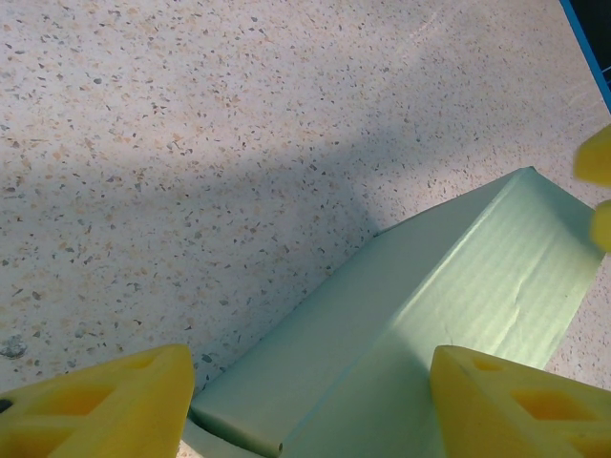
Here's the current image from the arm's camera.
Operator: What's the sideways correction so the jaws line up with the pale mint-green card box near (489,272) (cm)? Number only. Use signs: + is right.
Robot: 5.7
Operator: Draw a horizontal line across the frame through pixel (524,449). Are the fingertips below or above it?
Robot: above
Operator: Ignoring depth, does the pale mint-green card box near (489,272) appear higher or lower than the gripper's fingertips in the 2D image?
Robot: higher
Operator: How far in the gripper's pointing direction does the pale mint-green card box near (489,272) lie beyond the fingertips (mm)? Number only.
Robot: 32
